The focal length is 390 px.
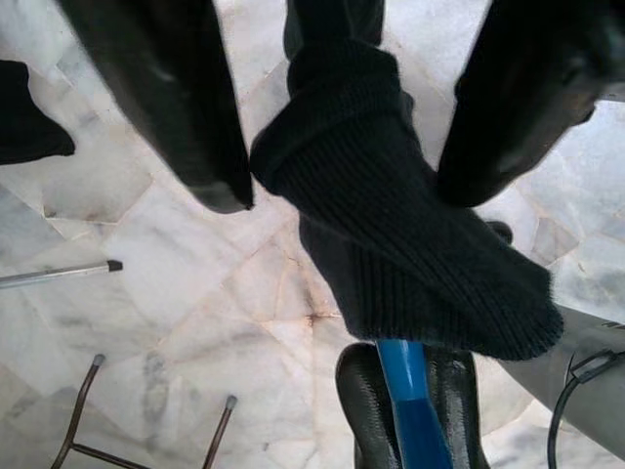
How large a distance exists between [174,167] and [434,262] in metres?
0.054

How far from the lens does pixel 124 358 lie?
105.0cm

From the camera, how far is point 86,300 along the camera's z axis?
1.005 m

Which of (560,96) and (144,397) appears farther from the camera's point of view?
(144,397)

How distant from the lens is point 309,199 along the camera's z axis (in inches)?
3.24

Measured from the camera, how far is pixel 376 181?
78mm

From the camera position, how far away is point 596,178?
73.2 cm

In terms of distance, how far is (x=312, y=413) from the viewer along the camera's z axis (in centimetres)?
104.6

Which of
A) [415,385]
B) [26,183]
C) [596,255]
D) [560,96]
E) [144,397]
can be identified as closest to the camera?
[560,96]

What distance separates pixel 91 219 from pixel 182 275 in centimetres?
25.3

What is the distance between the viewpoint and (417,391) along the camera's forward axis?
0.325 ft

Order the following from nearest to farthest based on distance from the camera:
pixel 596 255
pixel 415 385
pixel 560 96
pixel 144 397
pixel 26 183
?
1. pixel 560 96
2. pixel 415 385
3. pixel 596 255
4. pixel 26 183
5. pixel 144 397

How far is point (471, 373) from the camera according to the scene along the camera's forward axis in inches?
5.12

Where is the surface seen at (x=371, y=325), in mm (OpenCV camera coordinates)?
(13, 19, 87)

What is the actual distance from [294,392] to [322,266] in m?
1.012

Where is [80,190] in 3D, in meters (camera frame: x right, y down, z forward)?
(-0.545, -0.118, 0.917)

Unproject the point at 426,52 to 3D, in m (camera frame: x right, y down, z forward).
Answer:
(0.214, -0.353, 0.732)

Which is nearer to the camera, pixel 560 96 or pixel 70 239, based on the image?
pixel 560 96

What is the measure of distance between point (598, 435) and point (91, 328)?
1092 mm

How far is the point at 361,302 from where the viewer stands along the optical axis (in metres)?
0.088

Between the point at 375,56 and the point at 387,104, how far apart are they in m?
0.014

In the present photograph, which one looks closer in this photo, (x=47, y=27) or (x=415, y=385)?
(x=415, y=385)

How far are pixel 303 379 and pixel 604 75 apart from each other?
1024 millimetres
